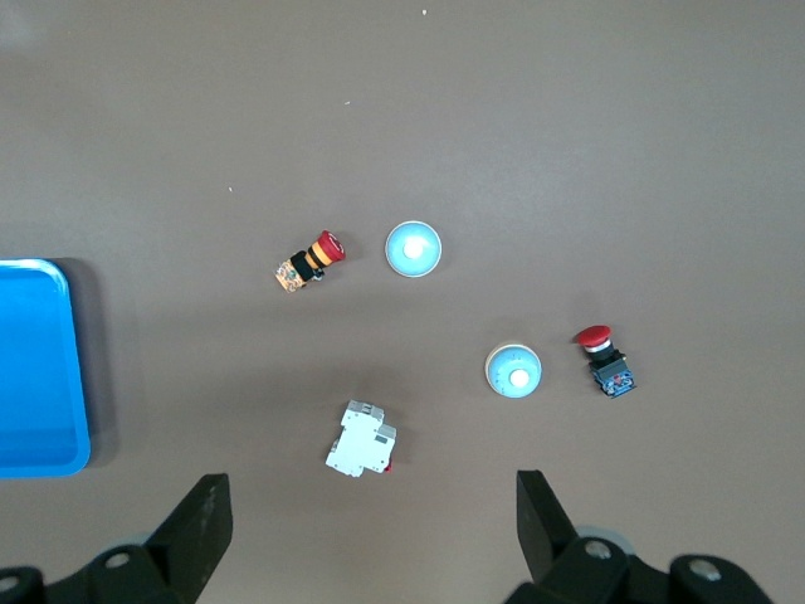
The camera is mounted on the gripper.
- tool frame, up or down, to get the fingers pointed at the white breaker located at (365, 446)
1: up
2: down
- 2: down
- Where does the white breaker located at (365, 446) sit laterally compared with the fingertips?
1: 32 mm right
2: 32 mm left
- 2: 32 mm left
